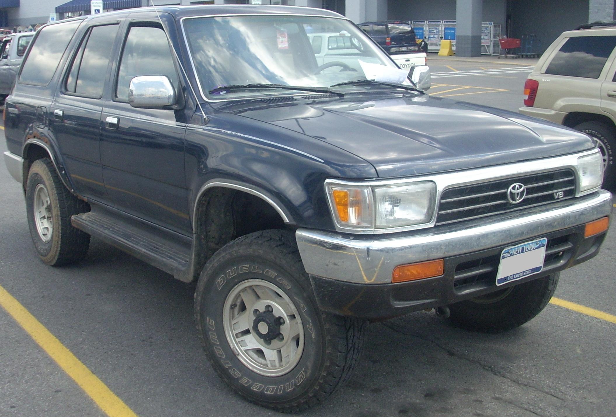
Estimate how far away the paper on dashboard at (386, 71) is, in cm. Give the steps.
Edges: (359, 63), (408, 73)
Real span ≈ 33.7 cm
Apparent span = sqrt((408 - 359)^2 + (73 - 63)^2) = 50 px
Focal length ≈ 680 px
Depth = focal length * real span / apparent span = 680 * 33.7 / 50 = 458.3 cm
